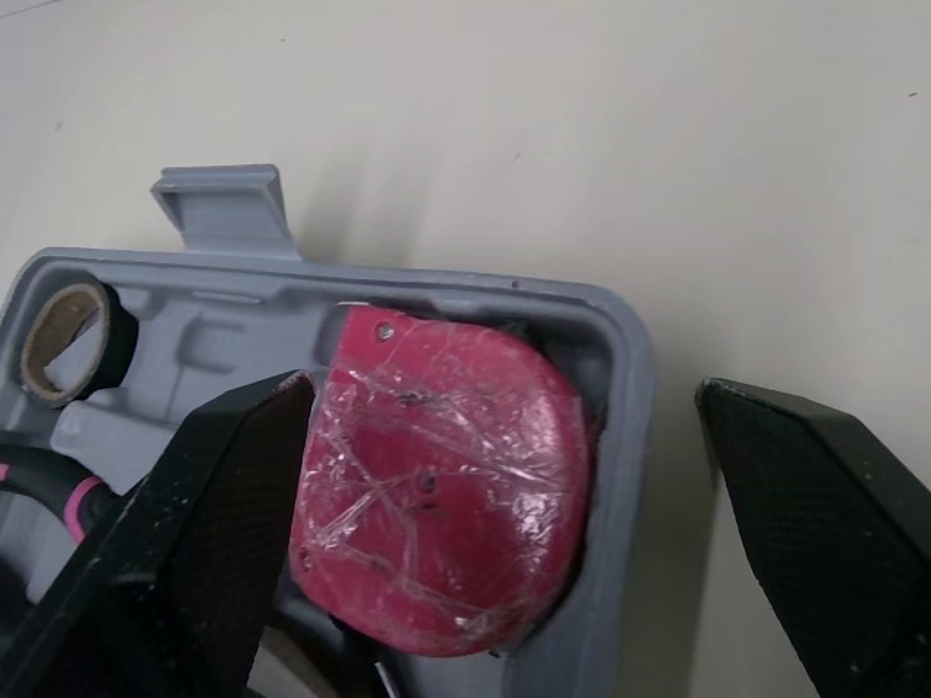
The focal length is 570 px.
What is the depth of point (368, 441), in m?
0.10
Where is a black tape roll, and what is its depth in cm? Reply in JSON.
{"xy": [85, 298], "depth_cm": 16.5}
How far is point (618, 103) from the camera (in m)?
0.12
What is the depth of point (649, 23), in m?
0.13
